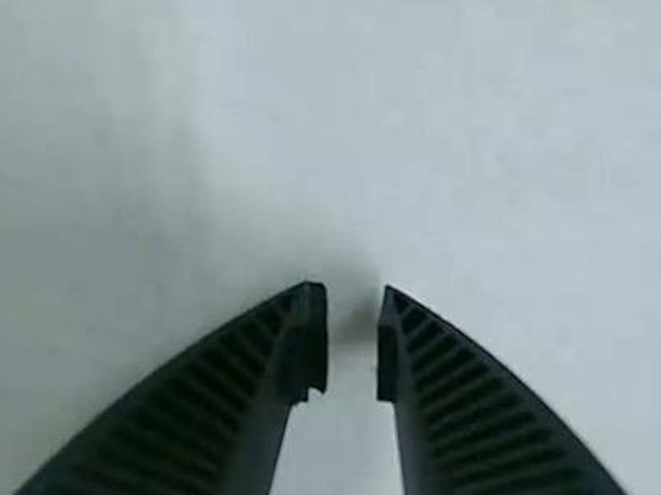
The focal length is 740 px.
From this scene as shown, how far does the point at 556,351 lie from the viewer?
0.132m

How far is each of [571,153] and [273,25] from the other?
0.054 meters

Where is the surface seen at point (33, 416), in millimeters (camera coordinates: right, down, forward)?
(-46, 26, 119)

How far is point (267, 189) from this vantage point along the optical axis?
116mm

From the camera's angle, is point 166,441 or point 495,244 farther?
point 495,244

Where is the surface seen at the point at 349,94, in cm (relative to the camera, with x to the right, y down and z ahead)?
(0.3, -2.4, 11.5)

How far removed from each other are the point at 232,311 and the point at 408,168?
0.120 ft

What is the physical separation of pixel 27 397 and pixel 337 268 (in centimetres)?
5.2

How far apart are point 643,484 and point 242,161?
9.7cm

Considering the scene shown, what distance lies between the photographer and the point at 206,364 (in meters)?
0.106

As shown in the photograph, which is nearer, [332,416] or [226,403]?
[226,403]

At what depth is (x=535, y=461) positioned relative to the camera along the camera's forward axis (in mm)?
89

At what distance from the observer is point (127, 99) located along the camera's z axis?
0.110 metres

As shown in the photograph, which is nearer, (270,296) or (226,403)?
(226,403)

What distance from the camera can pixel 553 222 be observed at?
0.412 feet

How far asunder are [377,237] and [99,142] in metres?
0.045

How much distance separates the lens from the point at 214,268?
0.118 m

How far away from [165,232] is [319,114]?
30 mm

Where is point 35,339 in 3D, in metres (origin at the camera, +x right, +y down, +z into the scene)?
(-0.045, 0.014, 0.116)

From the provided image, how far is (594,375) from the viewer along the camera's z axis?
0.134m

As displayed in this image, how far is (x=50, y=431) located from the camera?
12.0cm
